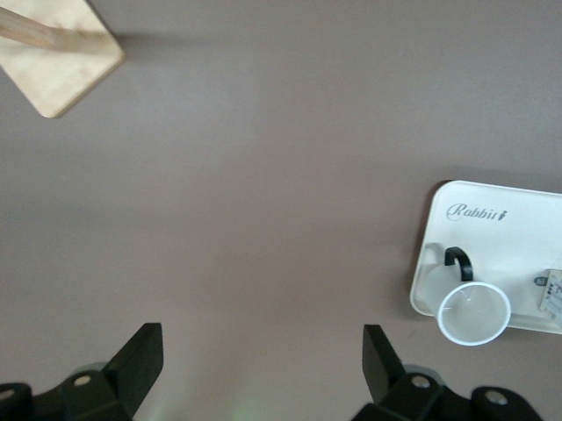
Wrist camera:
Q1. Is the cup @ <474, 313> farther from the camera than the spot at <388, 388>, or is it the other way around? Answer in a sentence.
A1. Of the cup @ <474, 313> and the spot at <388, 388>, the one with the larger depth is the cup @ <474, 313>.

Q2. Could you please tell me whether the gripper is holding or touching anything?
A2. The gripper isn't holding anything.

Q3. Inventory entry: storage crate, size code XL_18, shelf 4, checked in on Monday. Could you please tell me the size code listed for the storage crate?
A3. XL_18

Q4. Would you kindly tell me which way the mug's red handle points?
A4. The handle is black, not red; it points up.

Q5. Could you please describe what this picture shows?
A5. Two black gripper fingers are seen over a plain greyish surface, with a white mug with a black handle on a white tray at the right and a light wooden object with a post at the top left.

